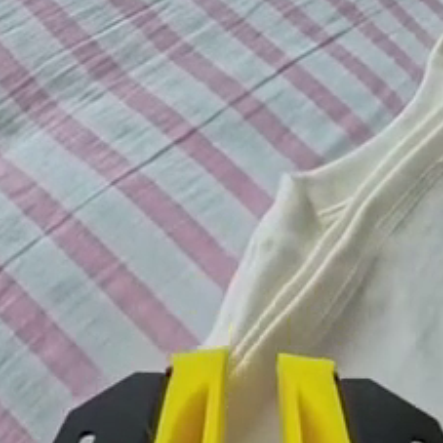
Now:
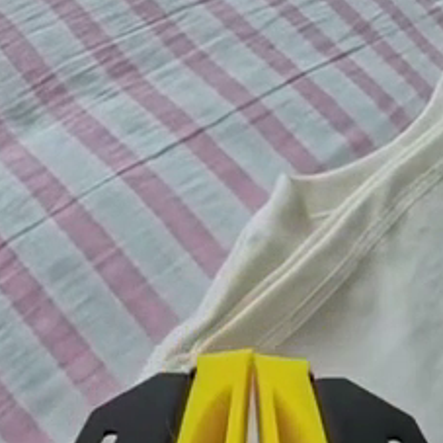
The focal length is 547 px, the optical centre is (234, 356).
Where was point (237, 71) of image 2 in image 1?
[225, 62]
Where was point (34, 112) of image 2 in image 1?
[15, 120]
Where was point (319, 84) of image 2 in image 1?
[310, 72]
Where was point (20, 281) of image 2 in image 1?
[21, 308]
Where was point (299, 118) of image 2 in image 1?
[294, 109]
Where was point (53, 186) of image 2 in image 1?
[45, 201]
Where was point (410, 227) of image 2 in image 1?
[416, 222]
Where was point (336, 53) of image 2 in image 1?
[324, 38]
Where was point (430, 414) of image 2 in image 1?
out of view
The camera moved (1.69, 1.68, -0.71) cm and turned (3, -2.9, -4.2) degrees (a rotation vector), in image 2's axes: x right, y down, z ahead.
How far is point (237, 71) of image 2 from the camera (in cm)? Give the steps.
In image 1: (225, 62)
Lens distortion: too large to triangulate
Estimated depth ≈ 26.1 cm
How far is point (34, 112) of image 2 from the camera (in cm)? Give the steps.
In image 1: (15, 120)
Lens distortion: too large to triangulate
Estimated depth ≈ 23.1 cm
